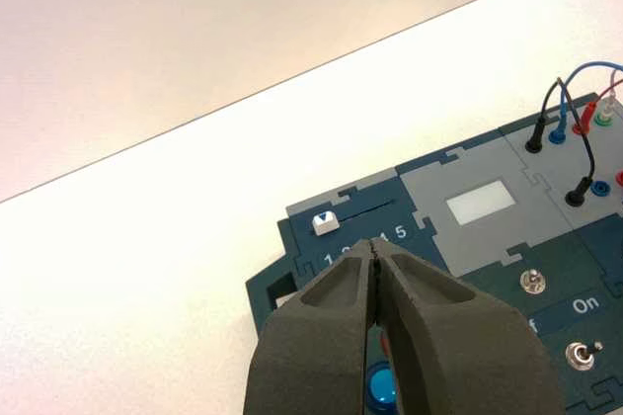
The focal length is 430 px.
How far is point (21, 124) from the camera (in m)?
0.436
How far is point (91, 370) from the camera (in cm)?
37.5
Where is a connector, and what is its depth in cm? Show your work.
Location: (576, 198)
Edges: (569, 204), (592, 180)
Size in pixels = √((592 - 569)² + (204 - 180)²) = 33 px
Actual size ≈ 2.5 cm
Depth = focal length · actual size / size in pixels = 430 · 2.5 / 33 = 32.6 cm
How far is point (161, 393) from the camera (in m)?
0.360
